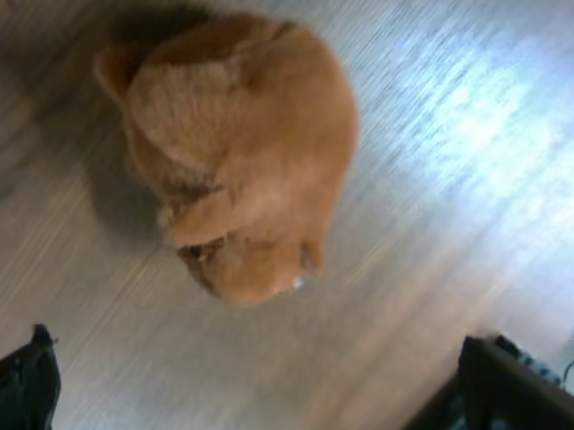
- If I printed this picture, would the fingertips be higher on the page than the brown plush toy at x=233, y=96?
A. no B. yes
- A.
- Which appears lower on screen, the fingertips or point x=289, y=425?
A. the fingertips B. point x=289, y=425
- B.
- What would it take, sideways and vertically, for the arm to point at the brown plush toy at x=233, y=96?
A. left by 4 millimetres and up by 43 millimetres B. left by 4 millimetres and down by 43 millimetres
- A.
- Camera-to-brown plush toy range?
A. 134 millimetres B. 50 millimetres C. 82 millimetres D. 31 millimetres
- A.
